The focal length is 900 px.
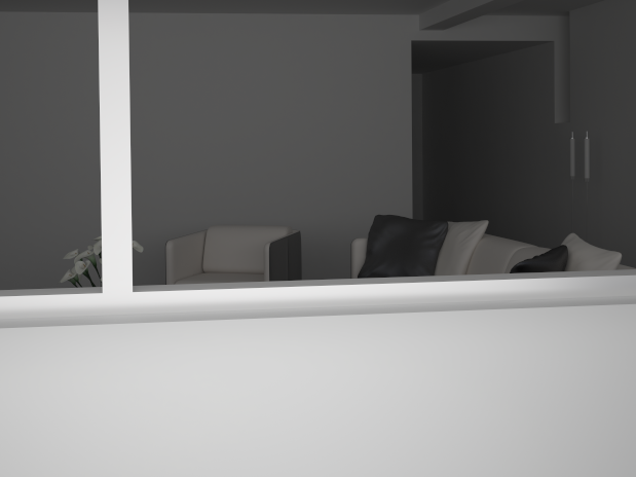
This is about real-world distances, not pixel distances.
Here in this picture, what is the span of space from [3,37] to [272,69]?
2.39m

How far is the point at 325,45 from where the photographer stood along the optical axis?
8.18 m

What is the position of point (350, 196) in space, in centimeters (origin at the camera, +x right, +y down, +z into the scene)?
(30, -39, 837)

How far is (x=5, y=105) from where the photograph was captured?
767 centimetres

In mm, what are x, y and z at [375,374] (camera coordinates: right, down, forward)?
(179, 427, 2923)

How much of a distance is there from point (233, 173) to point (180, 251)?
75.0 inches

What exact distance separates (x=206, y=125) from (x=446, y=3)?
2.35m

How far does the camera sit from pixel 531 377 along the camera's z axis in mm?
3030

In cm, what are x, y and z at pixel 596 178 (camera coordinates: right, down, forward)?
(240, -53, 799)

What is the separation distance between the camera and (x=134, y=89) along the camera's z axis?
7874 mm

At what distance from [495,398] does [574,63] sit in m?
5.91

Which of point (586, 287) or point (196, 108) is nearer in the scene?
point (586, 287)

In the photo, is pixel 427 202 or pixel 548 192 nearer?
pixel 548 192

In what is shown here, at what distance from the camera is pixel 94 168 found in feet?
25.9

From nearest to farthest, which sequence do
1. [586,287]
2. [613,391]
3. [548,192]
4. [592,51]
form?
[586,287], [613,391], [592,51], [548,192]

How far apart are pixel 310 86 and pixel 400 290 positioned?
5.82 meters

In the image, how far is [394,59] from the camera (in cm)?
832

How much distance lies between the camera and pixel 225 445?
285cm

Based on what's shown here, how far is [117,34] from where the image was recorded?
2351 mm

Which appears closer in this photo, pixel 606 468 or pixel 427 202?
pixel 606 468

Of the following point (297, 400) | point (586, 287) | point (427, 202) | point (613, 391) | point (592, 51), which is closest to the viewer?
point (586, 287)

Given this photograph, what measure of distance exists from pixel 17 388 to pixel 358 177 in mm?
5887

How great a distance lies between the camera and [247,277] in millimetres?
6463
